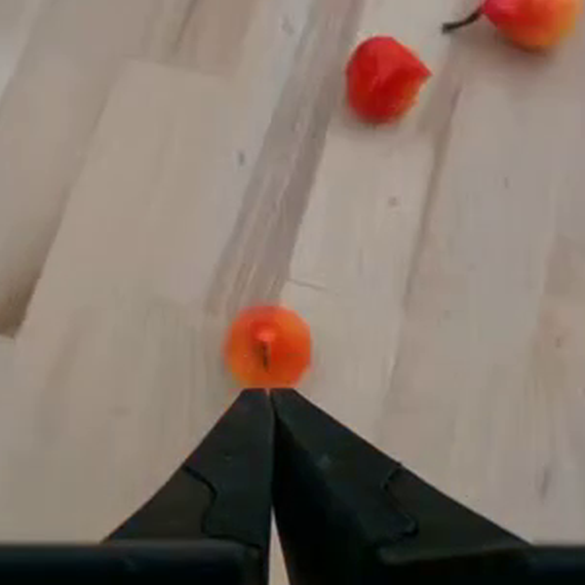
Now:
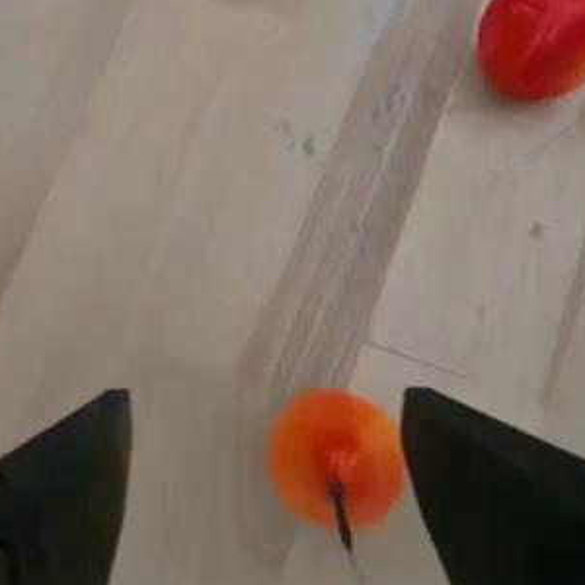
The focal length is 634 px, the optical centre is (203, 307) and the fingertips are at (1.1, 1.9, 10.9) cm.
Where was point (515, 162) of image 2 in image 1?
[376, 160]
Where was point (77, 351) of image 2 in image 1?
[95, 304]
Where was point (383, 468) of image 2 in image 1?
[296, 346]
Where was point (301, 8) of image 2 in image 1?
[232, 71]
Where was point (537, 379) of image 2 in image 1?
[398, 295]
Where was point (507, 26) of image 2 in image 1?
[357, 77]
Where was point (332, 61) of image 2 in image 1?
[253, 103]
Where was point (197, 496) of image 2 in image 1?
[180, 387]
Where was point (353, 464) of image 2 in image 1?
[274, 338]
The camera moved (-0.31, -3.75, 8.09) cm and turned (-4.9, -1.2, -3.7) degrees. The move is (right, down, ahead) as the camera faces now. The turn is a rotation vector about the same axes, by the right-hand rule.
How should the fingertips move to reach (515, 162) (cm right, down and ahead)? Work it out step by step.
Same point in image 1: (376, 160)
Lens distortion: small
With the camera's turn undone = (376, 160) rotated by (4.9, 1.2, 3.7) degrees = (406, 113)
Shift in x = 406 − 515 = -109 px
Pixels from centre = 406 − 203 = 203 px
Depth = (focal length × move right − pixels from centre × move ahead) ÷ shift = (634 × (-0.31) − 203 × 8.09) ÷ (-109) = (-196.54 − 1642.27) ÷ (-109) = -1838.81 ÷ (-109) = 16.9 cm
Right of the camera = (x − centre x) × depth ÷ focal length = (515 − 203) × 16.9 ÷ 634 = 8.3 cm
Down from the camera = (y − centre y) × depth ÷ focal length = (162 − 307) × 16.9 ÷ 634 = -3.9 cm
Offset = (right, down, depth) − fingertips = (8.3, -3.9, 16.9) − (1.1, 1.9, 10.9) = (7.2, -5.8, 6.0) cm
Would closing now pinch that exact spot? no
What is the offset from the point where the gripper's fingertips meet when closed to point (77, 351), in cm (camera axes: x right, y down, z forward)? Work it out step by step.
Same point in image 1: (95, 304)
Lens distortion: small
With the camera's turn undone = (95, 304) rotated by (4.9, 1.2, 3.7) degrees = (110, 243)
Shift in y = 243 − 351 = -108 px
Pixels from centre = 243 − 307 = -64 px
Depth = (focal length × move down − pixels from centre × move ahead) ÷ shift = (634 × (-3.75) − (-64) × 8.09) ÷ (-108) = (-2377.5 − (-517.76)) ÷ (-108) = -1859.74 ÷ (-108) = 17.2 cm
Right of the camera = (x − centre x) × depth ÷ focal length = (77 − 203) × 17.2 ÷ 634 = -3.4 cm
Down from the camera = (y − centre y) × depth ÷ focal length = (351 − 307) × 17.2 ÷ 634 = 1.2 cm
Offset = (right, down, depth) − fingertips = (-3.4, 1.2, 17.2) − (1.1, 1.9, 10.9) = (-4.5, -0.7, 6.3) cm
Would closing now pinch that exact spot? no
